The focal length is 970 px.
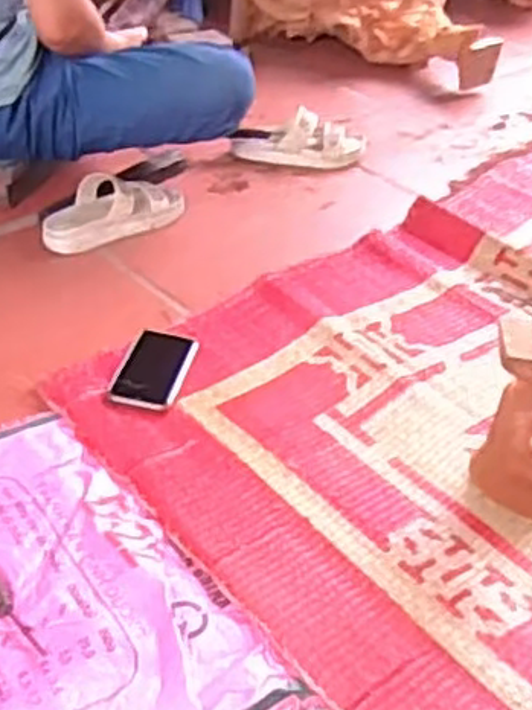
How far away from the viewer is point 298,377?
116.8cm

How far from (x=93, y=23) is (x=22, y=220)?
310 millimetres

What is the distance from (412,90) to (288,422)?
1097mm

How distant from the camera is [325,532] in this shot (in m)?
0.956

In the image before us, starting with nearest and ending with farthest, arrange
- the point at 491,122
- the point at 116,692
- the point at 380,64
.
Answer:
the point at 116,692 → the point at 491,122 → the point at 380,64

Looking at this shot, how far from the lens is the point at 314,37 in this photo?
2.121 m

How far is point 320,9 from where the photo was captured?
207.3cm

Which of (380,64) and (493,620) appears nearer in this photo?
(493,620)

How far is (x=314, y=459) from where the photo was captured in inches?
40.81

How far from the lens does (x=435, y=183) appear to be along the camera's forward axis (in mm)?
1615

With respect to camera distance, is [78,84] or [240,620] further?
[78,84]

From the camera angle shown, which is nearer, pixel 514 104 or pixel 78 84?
pixel 78 84

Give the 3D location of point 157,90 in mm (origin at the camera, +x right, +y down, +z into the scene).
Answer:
(-162, -393, 1429)

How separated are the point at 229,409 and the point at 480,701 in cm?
42.4

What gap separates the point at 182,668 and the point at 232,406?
364mm

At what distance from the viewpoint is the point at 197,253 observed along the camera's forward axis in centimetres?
138.2

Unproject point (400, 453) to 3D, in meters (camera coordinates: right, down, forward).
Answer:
(0.145, 0.107, 1.068)

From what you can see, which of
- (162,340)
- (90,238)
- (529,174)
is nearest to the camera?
(162,340)

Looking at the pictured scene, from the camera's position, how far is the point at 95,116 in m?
1.440

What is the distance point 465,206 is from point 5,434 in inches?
33.36

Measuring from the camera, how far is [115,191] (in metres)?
1.396

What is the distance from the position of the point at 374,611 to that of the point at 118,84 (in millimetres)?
892

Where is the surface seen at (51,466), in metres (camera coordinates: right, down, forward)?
(-0.227, 0.118, 1.001)
